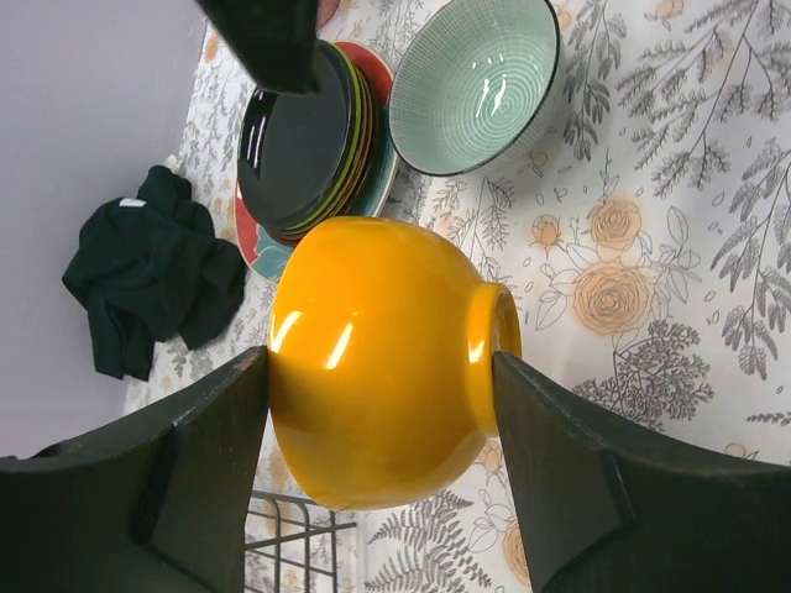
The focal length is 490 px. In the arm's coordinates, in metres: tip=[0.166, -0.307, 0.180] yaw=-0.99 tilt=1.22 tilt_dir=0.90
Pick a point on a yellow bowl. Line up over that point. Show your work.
Yellow bowl: pixel (388, 326)
Going straight down, the gripper lands at: (381, 359)
Offset right in the image ≈ 0.012 m
Offset up in the image ≈ 0.007 m
Image right, in the arm's axes = (cos(yaw), sin(yaw)) = (cos(-0.99), sin(-0.99)) = (0.549, -0.836)
Image up, in the arm's axes = (-sin(yaw), cos(yaw)) = (0.836, 0.549)
Move = offset right × image right + offset up × image up = 0.012 × (0.549, -0.836) + 0.007 × (0.836, 0.549) = (0.012, -0.006) m
Target = tip + move = (0.166, -0.307) + (0.012, -0.006) = (0.178, -0.313) m
Distance to move = √(0.012² + (-0.006)²) = 0.013 m
Lined up before moving (within 0.02 m)? 0.013 < 0.02, so yes
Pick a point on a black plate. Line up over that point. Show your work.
Black plate: pixel (294, 138)
Going straight down, the gripper lands at: (381, 359)
Offset right in the image ≈ -0.188 m
Offset up in the image ≈ 0.199 m
Image right, in the arm's axes = (cos(yaw), sin(yaw)) = (cos(-0.99), sin(-0.99)) = (0.549, -0.836)
Image up, in the arm's axes = (-sin(yaw), cos(yaw)) = (0.836, 0.549)
Move = offset right × image right + offset up × image up = -0.188 × (0.549, -0.836) + 0.199 × (0.836, 0.549) = (0.063, 0.266) m
Target = tip + move = (0.166, -0.307) + (0.063, 0.266) = (0.229, -0.041) m
Distance to move = √(0.063² + 0.266²) = 0.273 m
Lined up before moving (within 0.02 m)? 0.273 ≥ 0.02, so no
